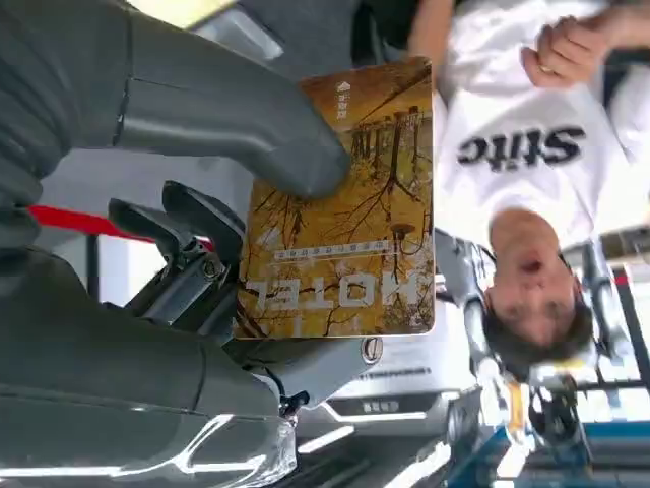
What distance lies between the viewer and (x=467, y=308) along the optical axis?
1805 mm

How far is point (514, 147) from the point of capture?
836 millimetres

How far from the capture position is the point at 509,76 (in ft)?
2.731

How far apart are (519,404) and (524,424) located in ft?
0.284

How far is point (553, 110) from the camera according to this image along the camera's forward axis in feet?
2.656

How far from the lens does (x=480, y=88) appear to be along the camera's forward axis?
85.1cm

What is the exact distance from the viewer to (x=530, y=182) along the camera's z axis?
2.705ft

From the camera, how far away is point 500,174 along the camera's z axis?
84.8 centimetres

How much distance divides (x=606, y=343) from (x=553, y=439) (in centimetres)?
45.8

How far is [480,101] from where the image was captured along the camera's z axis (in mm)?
853

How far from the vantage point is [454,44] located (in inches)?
34.00

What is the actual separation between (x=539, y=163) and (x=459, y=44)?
0.284m

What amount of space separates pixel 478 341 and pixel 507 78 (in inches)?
47.33

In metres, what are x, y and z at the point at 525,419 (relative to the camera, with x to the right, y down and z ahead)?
(0.830, 0.724, 1.766)

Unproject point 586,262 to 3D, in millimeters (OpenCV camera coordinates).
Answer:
(1117, 80, 1819)

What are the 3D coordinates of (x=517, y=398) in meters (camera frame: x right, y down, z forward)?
(0.788, 0.630, 1.753)
